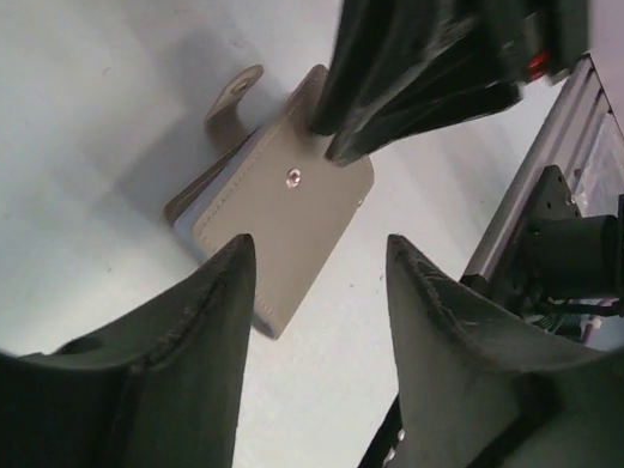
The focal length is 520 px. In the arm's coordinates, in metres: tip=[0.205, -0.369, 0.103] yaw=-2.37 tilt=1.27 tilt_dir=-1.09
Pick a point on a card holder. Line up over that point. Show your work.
Card holder: at (274, 194)
Where the gripper would land: (171, 271)
Error right in the image: about 0.027 m
Error up in the image: about 0.031 m
Image right, in the arm's axes = (cos(yaw), sin(yaw)) = (cos(-2.37), sin(-2.37)) = (-0.717, -0.697)
Image up, in the arm's axes = (-sin(yaw), cos(yaw)) = (0.697, -0.717)
Move = error right * image right + error up * image up = 0.027 * (-0.717, -0.697) + 0.031 * (0.697, -0.717) = (0.002, -0.041) m
Goal = tip + move = (0.205, -0.369) + (0.002, -0.041) = (0.207, -0.410) m
Distance to move = sqrt(0.002^2 + (-0.041)^2) = 0.041 m
Lined up before moving (within 0.02 m)? 0.041 >= 0.02, so no
